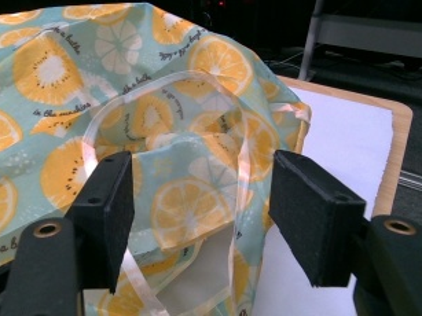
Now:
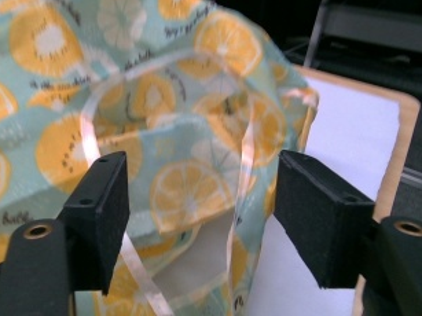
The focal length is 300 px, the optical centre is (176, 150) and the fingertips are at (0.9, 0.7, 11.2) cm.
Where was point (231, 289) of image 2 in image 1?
[235, 302]
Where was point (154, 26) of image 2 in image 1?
[150, 51]
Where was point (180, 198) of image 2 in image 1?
[180, 215]
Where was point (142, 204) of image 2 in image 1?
[144, 222]
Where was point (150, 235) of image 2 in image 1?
[152, 252]
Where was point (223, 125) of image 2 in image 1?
[219, 143]
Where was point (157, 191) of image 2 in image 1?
[158, 209]
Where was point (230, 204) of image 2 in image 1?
[229, 218]
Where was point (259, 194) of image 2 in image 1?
[256, 208]
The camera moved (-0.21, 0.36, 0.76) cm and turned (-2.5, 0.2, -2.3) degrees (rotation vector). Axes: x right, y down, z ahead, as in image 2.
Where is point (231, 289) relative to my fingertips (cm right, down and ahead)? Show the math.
In image 1: (235, 302)
Lens distortion: small
Corrected for the turn = (235, 302) rotated by (2.5, -0.2, 2.3) degrees = (227, 288)
Parallax in x = 227 − 231 = -4 px, too small to triangulate
Depth by eye ≈ 16.8 cm
Right of the camera = (x − centre x) × depth / focal length = (231 − 176) × 16.8 / 300 = 3.1 cm
Down from the camera = (y − centre y) × depth / focal length = (289 − 150) × 16.8 / 300 = 7.8 cm
Offset = (right, down, depth) − fingertips = (3.1, 7.8, 16.8) − (0.9, 0.7, 11.2) = (2.2, 7.1, 5.6) cm
Between the fingers? no
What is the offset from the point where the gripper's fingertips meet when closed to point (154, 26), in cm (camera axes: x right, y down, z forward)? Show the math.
In image 1: (150, 51)
Lens distortion: small
Corrected for the turn = (150, 51) rotated by (2.5, -0.2, 2.3) degrees = (153, 35)
Parallax in y = 35 − 26 = 9 px, too small to triangulate
Depth by eye ≈ 19.9 cm
Right of the camera = (x − centre x) × depth / focal length = (154 − 176) × 19.9 / 300 = -1.5 cm
Down from the camera = (y − centre y) × depth / focal length = (26 − 150) × 19.9 / 300 = -8.2 cm
Offset = (right, down, depth) − fingertips = (-1.5, -8.2, 19.9) − (0.9, 0.7, 11.2) = (-2.4, -8.9, 8.7) cm
Between the fingers? no
